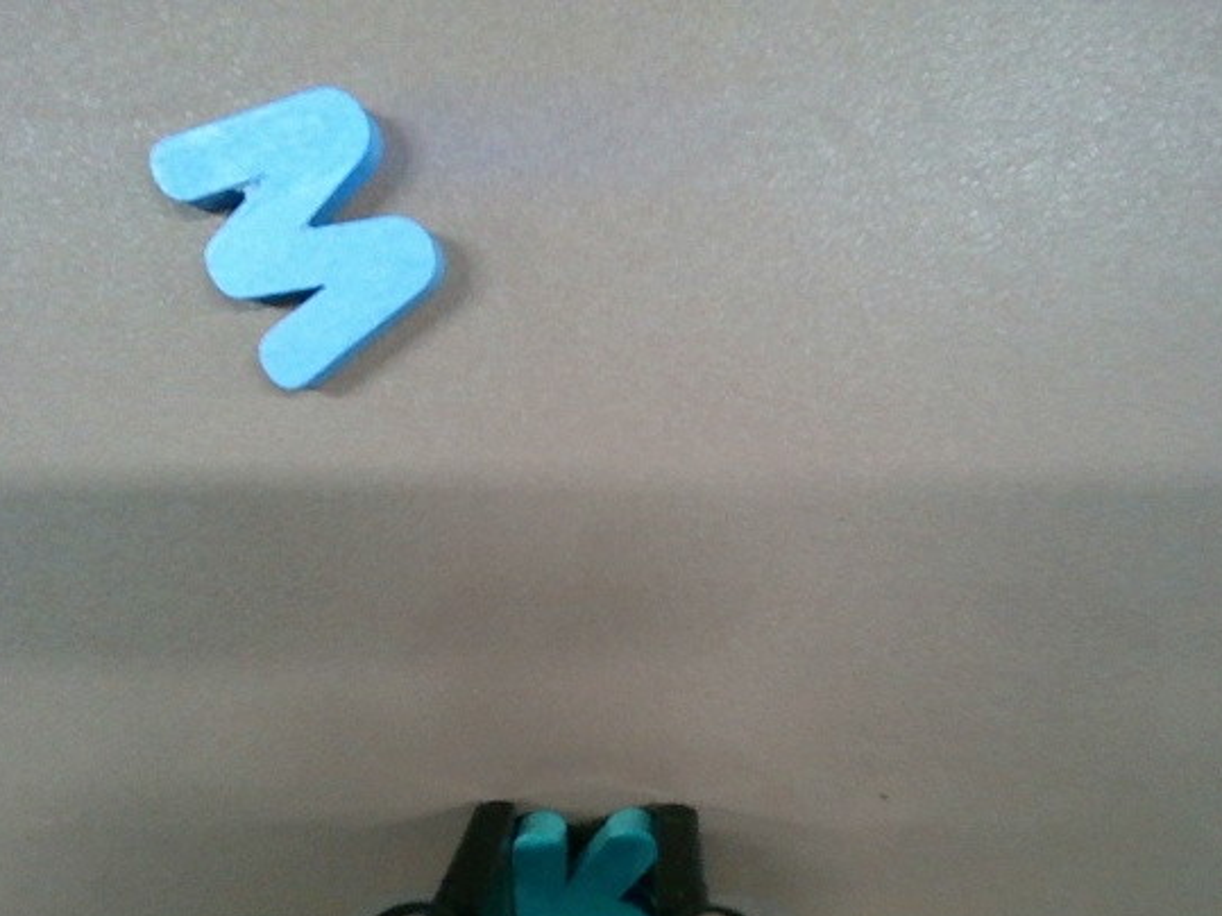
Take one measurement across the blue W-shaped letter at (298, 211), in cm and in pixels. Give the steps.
Actual size ≈ 3.5 cm
Endpoints: (243, 113), (371, 338)
Size in pixels = √((371 - 243)² + (338 - 113)²) = 259 px
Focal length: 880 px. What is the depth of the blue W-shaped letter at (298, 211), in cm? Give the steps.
Depth = focal length × actual size / size in pixels = 880 × 3.5 / 259 = 11.9 cm
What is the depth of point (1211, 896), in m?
0.161
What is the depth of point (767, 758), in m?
0.154
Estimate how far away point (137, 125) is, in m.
0.129
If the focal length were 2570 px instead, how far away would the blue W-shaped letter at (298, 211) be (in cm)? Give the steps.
Depth = focal length × actual size / size in pixels = 2570 × 3.5 / 259 = 34.7 cm
